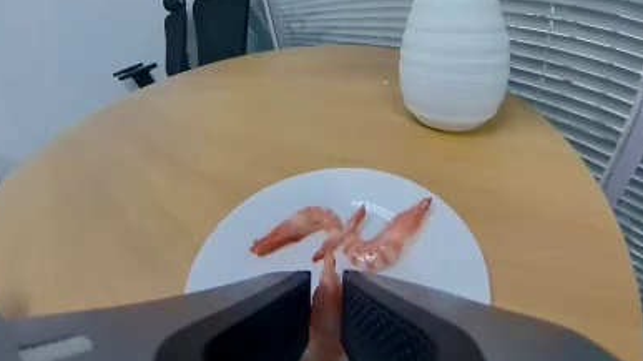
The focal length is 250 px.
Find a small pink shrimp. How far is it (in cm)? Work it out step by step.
Location: (311, 220)
Opposite edges: (254, 242), (334, 213)
Size in the image = sqrt((334 - 254)^2 + (242 - 213)^2) = 85 px
Real size: about 5.1 cm
Depth = focal length * real size / size in the image = 250 * 5.1 / 85 = 15.0 cm
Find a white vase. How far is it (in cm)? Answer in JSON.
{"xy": [454, 45], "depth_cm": 17.4}
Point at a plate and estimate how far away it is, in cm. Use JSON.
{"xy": [454, 270], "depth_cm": 10.7}
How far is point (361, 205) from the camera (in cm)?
15.0
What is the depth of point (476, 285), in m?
0.096
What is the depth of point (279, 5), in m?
0.856
